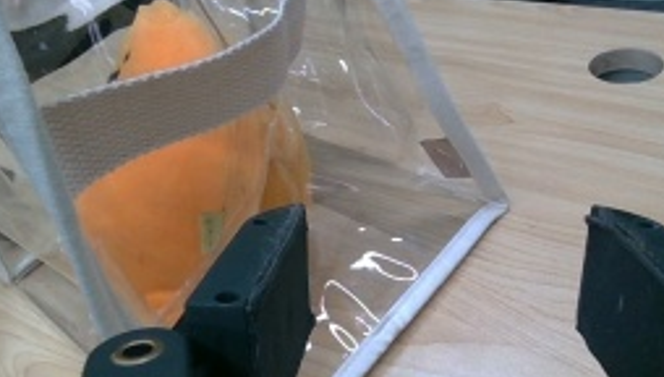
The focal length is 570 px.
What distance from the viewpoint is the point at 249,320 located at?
0.236 feet

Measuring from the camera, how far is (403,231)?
0.31 meters

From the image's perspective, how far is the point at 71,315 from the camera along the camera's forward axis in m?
0.34

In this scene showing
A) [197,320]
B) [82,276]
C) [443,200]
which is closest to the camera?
[197,320]

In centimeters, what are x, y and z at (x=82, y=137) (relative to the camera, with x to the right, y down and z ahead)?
(-6.2, -1.2, 15.2)

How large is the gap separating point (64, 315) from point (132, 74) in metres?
0.17

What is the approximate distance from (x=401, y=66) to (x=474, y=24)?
0.23m

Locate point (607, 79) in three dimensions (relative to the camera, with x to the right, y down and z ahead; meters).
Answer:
(0.205, -0.081, 0.407)

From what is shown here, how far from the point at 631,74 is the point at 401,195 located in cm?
20.9

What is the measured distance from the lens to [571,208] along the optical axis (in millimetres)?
294

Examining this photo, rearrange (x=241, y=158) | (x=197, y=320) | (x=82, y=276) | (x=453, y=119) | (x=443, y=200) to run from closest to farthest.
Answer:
(x=197, y=320) → (x=82, y=276) → (x=241, y=158) → (x=453, y=119) → (x=443, y=200)

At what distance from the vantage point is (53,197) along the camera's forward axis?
13.9 centimetres

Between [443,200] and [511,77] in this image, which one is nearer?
[443,200]

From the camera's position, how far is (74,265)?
0.15 meters

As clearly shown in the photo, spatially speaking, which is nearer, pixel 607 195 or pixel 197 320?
pixel 197 320

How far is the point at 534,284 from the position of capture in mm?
263

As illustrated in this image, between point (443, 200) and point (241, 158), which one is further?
point (443, 200)

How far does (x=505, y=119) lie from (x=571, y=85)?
0.187 ft

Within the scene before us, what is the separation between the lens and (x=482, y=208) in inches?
12.00

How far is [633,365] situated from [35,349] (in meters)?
0.33

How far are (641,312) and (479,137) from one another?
0.30 meters

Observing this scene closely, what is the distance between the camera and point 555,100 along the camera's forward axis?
14.70 inches

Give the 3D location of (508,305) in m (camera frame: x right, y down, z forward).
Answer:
(0.084, 0.055, 0.258)
